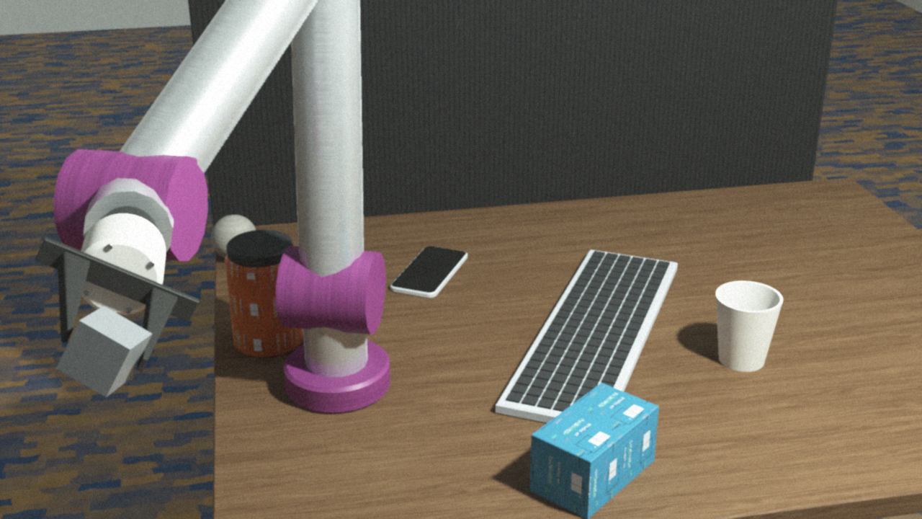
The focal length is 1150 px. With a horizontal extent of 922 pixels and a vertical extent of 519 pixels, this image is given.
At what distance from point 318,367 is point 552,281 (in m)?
0.426

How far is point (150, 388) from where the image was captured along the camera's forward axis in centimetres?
274.7

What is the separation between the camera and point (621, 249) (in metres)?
1.718

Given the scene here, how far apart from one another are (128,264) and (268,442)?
44.7cm

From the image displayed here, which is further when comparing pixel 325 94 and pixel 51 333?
pixel 51 333

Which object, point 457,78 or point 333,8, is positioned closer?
point 333,8

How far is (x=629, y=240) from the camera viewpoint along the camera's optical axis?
1747 mm

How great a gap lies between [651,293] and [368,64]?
2.082 feet

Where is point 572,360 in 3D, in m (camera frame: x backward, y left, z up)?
(-1.404, -0.136, -0.123)

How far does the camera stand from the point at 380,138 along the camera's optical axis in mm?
1936

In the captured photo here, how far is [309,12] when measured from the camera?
1.158 metres

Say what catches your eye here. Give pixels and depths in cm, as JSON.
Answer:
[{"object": "cup", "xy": [745, 326], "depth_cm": 137.3}, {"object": "keyboard", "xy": [589, 334], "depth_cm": 146.1}]

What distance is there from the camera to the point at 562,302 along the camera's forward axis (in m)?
1.543

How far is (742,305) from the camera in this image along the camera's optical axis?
1.438 metres

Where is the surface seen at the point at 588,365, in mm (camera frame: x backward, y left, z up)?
(-1392, -155, -129)

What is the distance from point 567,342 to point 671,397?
0.154 m

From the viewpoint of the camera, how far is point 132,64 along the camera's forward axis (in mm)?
5133

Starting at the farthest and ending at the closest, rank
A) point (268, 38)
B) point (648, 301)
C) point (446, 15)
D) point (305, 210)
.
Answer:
point (446, 15) > point (648, 301) > point (305, 210) > point (268, 38)
